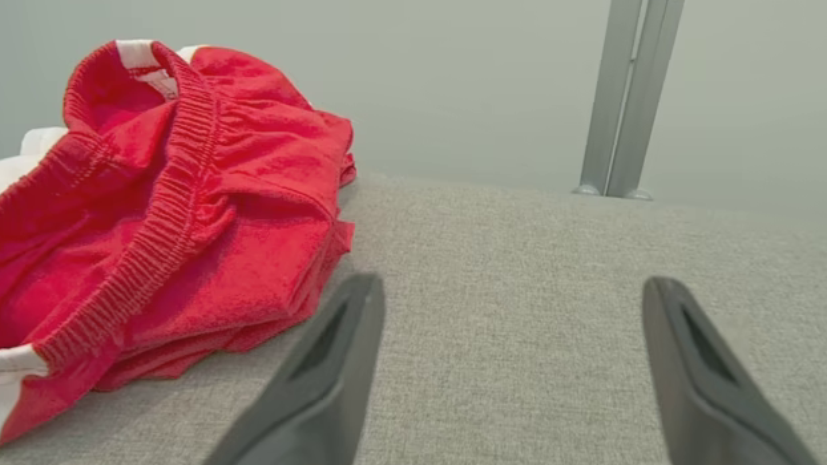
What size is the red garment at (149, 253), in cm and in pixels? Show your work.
Real size ≈ 20.4 cm
Opposite edges: (23, 432), (278, 72)
Size in the image = √((278 − 23)² + (432 − 72)²) = 441 px
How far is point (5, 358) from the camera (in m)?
0.21
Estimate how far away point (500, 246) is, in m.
0.38
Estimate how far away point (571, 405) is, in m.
0.28
